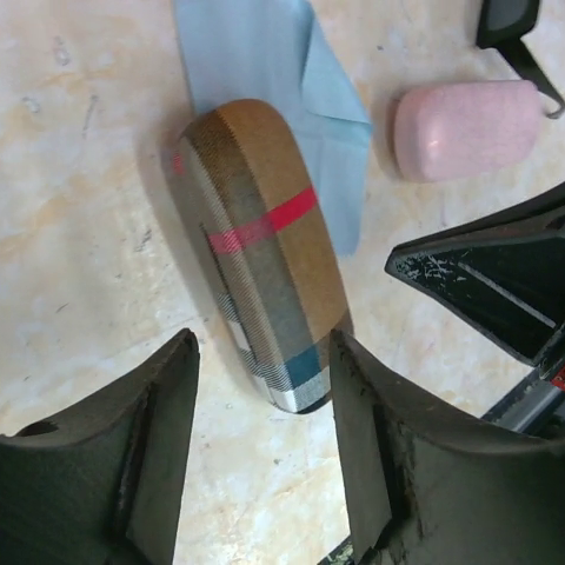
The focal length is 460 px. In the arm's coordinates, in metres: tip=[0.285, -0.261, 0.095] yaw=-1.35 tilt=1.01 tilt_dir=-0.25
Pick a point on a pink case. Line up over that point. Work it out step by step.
Pink case: pixel (467, 131)
Spot straight below the gripper: (163, 322)
Offset right in the image ≈ 0.188 m
Offset up in the image ≈ 0.112 m
Image right, in the arm's axes = (cos(yaw), sin(yaw)) = (cos(-1.35), sin(-1.35)) = (0.219, -0.976)
Image up, in the arm's axes = (-sin(yaw), cos(yaw)) = (0.976, 0.219)
Move = offset right * image right + offset up * image up = 0.188 * (0.219, -0.976) + 0.112 * (0.976, 0.219) = (0.150, -0.159) m
New position = tip + move = (0.285, -0.261) + (0.150, -0.159) = (0.435, -0.420) m
Length of the move = sqrt(0.150^2 + (-0.159)^2) = 0.219 m
Lined up already (within 0.02 m)? 0.219 >= 0.02, so no
